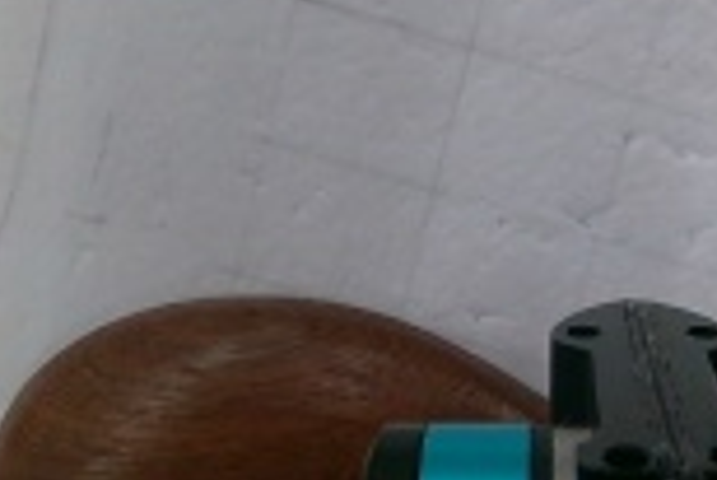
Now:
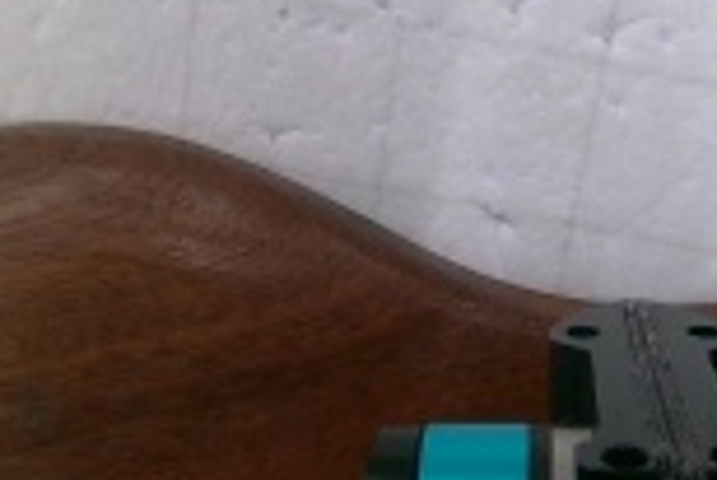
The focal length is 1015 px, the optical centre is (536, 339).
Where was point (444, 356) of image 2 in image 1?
out of view
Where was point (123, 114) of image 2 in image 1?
[355, 287]
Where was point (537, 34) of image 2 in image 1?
[707, 257]
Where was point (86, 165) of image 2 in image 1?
[329, 331]
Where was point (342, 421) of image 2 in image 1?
out of view
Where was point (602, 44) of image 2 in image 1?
out of view
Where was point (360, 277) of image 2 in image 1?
hidden
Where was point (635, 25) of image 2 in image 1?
out of view
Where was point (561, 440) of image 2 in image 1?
on the gripper
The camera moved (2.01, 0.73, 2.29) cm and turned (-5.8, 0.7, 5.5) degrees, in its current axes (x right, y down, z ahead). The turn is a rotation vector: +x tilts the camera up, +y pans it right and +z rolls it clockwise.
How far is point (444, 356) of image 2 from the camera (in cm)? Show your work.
In image 1: out of view, so can't triangulate
Estimated depth ≈ 11.7 cm
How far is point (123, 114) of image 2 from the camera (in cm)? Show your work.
In image 1: (355, 287)
Lens distortion: small
Corrected for the turn = (355, 287) rotated by (5.8, -0.7, -5.5) degrees = (331, 202)
Disparity in x = 331 − 123 = 208 px
Pixels from centre = 331 − 536 = -205 px
Depth = (focal length × move right − pixels from centre × move ahead) ÷ disparity = (1015 × 2.01 − (-205) × 2.29) ÷ 208 = (2040.15 − (-469.45)) ÷ 208 = 2509.6 ÷ 208 = 12.1 cm
